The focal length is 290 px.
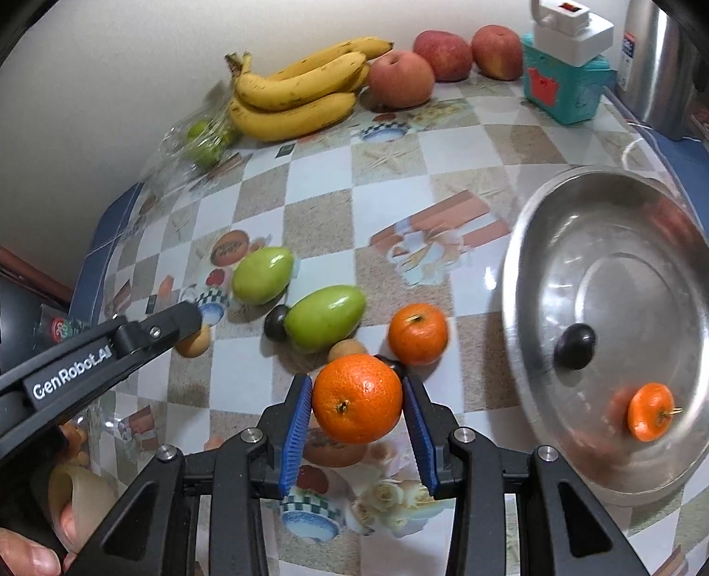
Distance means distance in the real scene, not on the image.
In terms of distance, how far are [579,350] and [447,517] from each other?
0.417ft

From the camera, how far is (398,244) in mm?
208

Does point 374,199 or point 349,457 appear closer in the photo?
point 349,457

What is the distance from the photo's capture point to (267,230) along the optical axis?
25.8 centimetres

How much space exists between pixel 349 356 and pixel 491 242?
0.443 feet

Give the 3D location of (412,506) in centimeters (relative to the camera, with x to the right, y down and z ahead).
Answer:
(3.6, 13.3, 13.7)

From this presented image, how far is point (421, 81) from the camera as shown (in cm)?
23.3

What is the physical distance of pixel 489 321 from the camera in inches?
6.66

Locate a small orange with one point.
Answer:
(651, 411)

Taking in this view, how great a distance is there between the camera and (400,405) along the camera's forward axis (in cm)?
10.9

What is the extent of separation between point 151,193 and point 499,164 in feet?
1.78

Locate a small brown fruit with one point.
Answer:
(347, 349)

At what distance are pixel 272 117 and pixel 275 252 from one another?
0.20m

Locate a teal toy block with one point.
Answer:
[566,87]

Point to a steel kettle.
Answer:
[660, 56]

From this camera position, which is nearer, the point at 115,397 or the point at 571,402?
the point at 571,402

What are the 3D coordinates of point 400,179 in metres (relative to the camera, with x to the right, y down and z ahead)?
(0.039, -0.093, 0.231)

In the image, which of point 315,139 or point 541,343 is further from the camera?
point 315,139

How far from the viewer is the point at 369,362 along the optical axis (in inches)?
4.49

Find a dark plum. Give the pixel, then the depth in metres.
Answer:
(276, 322), 0.193 metres

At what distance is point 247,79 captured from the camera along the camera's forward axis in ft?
0.89

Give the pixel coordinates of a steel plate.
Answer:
(590, 248)

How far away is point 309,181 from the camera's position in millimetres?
263
